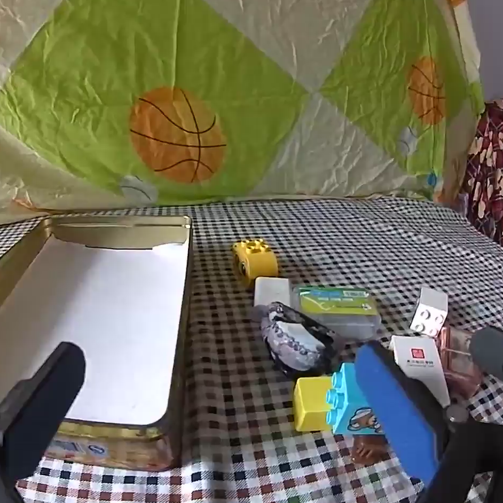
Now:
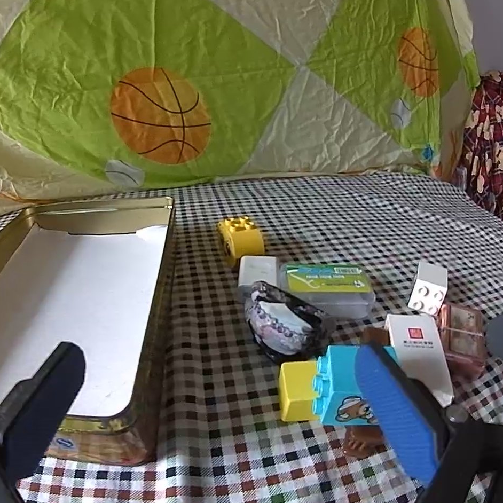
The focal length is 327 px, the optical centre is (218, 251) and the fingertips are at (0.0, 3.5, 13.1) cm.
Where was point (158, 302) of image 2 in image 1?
[184, 319]
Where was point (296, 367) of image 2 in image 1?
[311, 382]
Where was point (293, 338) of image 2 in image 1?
[308, 356]
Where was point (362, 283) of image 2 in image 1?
[369, 306]
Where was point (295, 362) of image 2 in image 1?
[309, 378]
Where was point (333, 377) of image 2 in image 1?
[347, 391]
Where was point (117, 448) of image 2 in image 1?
[147, 454]
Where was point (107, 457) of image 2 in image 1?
[134, 463]
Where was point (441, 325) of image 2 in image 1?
[441, 346]
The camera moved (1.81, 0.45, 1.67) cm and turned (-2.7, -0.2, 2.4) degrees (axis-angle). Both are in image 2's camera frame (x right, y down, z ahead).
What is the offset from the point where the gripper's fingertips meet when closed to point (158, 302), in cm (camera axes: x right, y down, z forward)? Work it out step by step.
In image 1: (184, 319)
Lens distortion: small
With the camera's turn undone = (184, 319) rotated by (2.7, 0.2, -2.4) degrees = (188, 304)
Parallax in x = 188 - 158 = 30 px
Pixels from centre = 188 - 218 = -30 px
Depth = (focal length · move right - pixels from centre · move ahead) / parallax = (327 · 1.81 - (-30) · 1.67) / 30 = (591.87 - (-50.1)) / 30 = 641.97 / 30 = 21.4 cm
Right of the camera = (x - centre x) · depth / focal length = (158 - 218) · 21.4 / 327 = -3.9 cm
Down from the camera = (y - centre y) · depth / focal length = (302 - 251) · 21.4 / 327 = 3.3 cm
Offset = (right, down, depth) - fingertips = (-3.9, 3.3, 21.4) - (0.0, 3.5, 13.1) = (-3.9, -0.2, 8.3) cm
Is that point where the fingertips would close? no
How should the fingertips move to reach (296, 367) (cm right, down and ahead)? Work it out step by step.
In image 1: (311, 382)
Lens distortion: too large to triangulate
Depth ≈ 18.5 cm
Right of the camera ≈ 4.7 cm
Down from the camera ≈ 7.0 cm
Offset = (right, down, depth) - fingertips = (4.7, 7.0, 18.5) - (0.0, 3.5, 13.1) = (4.7, 3.5, 5.4) cm
Is that point where the fingertips would close? no
